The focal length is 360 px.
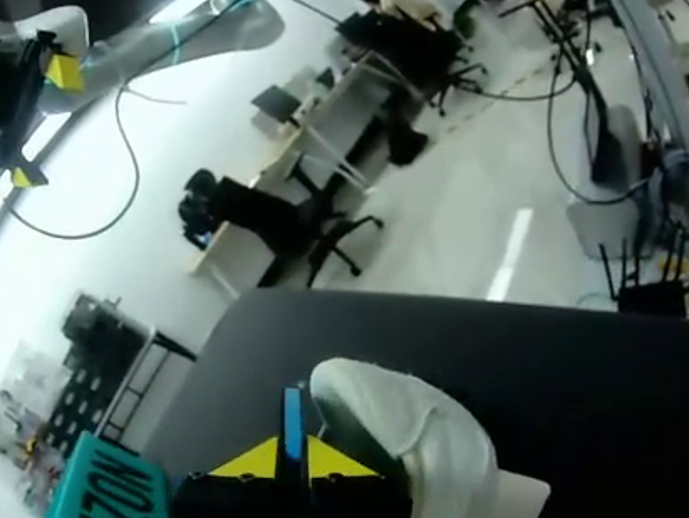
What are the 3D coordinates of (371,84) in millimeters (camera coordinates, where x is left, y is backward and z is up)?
(-378, -3921, 2113)

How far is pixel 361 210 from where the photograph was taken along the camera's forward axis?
108.11 inches

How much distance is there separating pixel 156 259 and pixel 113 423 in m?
1.536

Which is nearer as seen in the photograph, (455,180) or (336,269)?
(455,180)

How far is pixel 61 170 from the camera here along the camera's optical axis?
232.3 centimetres

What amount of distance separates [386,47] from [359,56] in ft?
1.489

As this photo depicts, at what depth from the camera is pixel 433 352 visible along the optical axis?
251 mm

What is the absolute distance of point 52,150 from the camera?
2.286 m

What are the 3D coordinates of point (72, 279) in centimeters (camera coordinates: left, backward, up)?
(223.0, -230.6, -9.6)

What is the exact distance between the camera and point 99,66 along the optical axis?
0.397m

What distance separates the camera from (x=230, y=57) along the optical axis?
10.184 feet

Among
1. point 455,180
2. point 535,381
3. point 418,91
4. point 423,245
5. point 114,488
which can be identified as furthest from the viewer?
point 418,91

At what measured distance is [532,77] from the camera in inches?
79.07

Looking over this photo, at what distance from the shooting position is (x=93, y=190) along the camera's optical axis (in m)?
2.456

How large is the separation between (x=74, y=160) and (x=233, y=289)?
191.9cm

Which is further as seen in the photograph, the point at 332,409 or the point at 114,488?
the point at 114,488

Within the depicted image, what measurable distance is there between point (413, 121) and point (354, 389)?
349.7 cm

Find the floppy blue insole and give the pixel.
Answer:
(294, 408)
